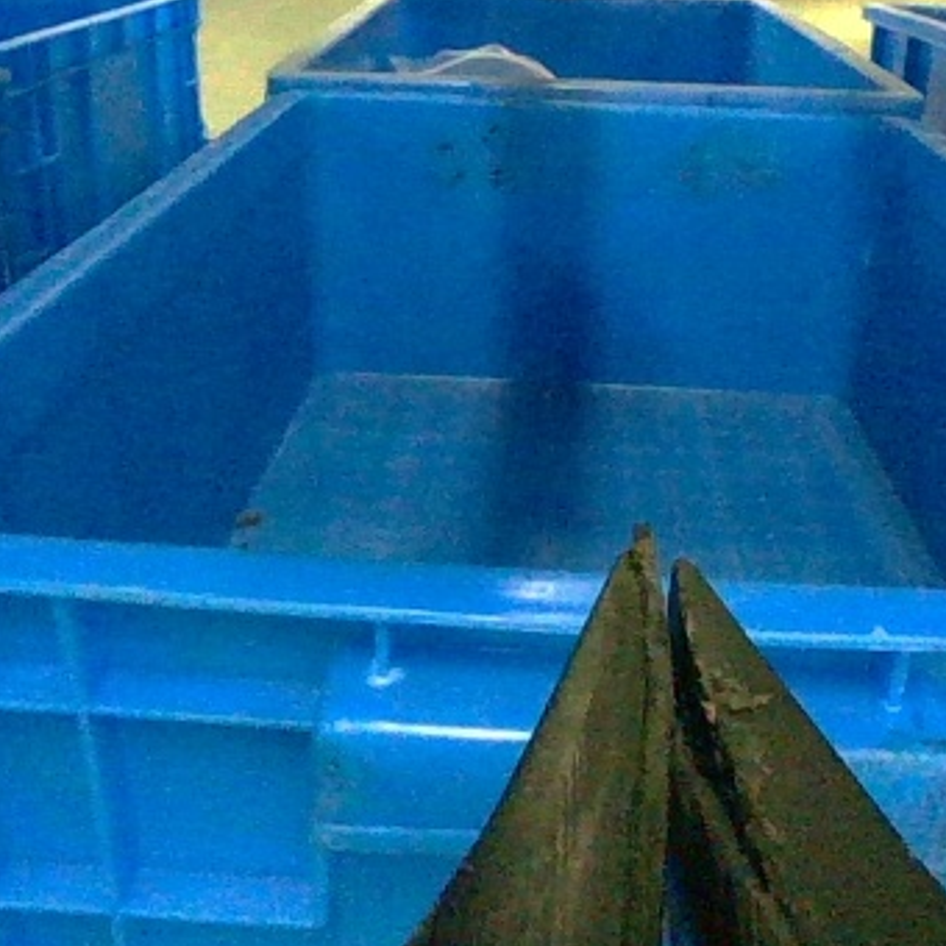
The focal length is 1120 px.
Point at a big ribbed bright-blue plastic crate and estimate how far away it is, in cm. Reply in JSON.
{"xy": [607, 45], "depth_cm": 97.8}
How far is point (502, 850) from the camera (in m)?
0.064
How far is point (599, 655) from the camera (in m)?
0.080
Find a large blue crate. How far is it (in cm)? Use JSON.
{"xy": [262, 499], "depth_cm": 50.2}
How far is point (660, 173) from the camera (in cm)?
57.6
